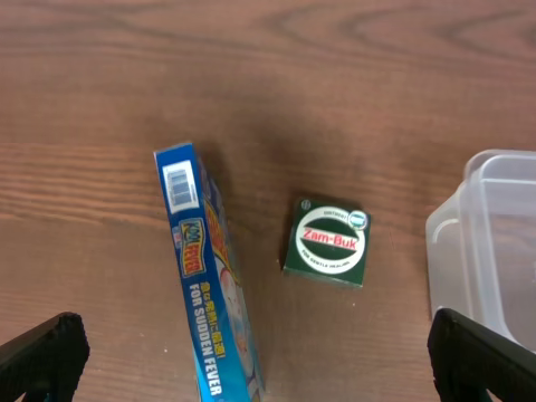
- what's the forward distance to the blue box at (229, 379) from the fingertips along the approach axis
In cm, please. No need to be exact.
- ~6 centimetres.
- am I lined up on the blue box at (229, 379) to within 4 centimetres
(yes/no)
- No.
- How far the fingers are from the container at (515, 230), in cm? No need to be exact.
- ~32 centimetres.
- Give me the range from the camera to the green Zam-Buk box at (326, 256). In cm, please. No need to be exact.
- ~29 centimetres.
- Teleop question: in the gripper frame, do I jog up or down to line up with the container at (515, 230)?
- Down.
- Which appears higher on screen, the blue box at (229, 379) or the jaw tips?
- The jaw tips are higher in the image.
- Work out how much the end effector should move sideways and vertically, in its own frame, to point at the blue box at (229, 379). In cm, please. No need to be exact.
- Left: 1 centimetre / down: 9 centimetres.
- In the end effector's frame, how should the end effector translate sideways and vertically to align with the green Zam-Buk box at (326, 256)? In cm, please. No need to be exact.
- Right: 6 centimetres / down: 9 centimetres.
